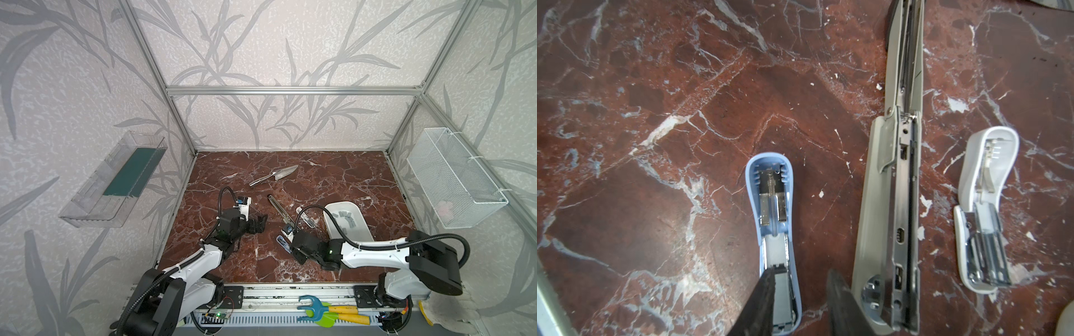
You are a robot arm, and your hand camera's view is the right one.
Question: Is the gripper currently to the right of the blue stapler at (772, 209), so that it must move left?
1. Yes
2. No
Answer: 1

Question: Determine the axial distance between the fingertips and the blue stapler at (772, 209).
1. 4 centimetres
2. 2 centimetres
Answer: 1

